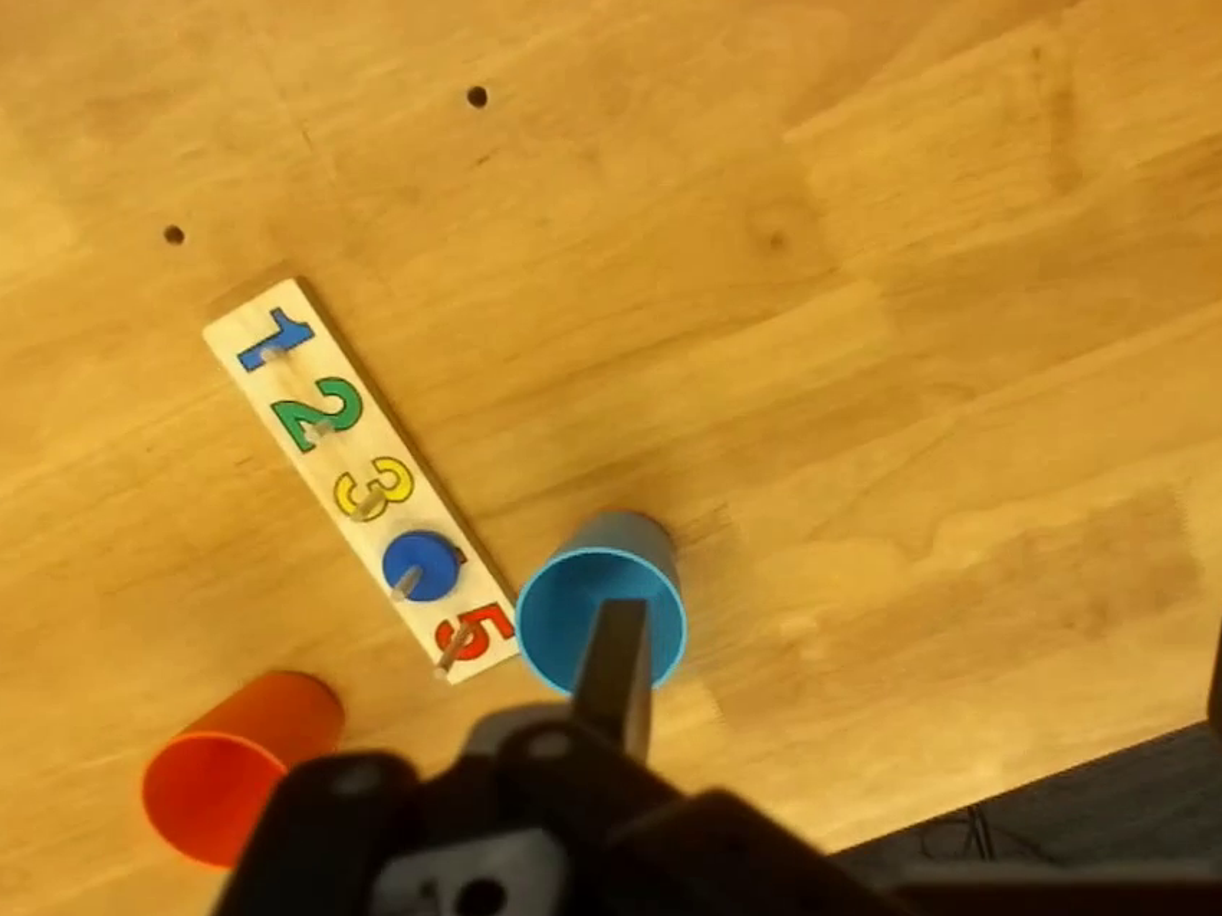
Prompt: Give me a length estimate for the low wooden number board located at (327, 419).
A: 15 cm
B: 10 cm
C: 22 cm
D: 31 cm
Response: C

Prompt: Now find how far the low wooden number board located at (327, 419) is from the blue cup located at (623, 537).
A: 16 cm
B: 9 cm
Response: A

Prompt: Please report the distance between the lens and the orange cup located at (279, 712).
A: 6 cm
B: 12 cm
C: 25 cm
D: 53 cm
Response: D

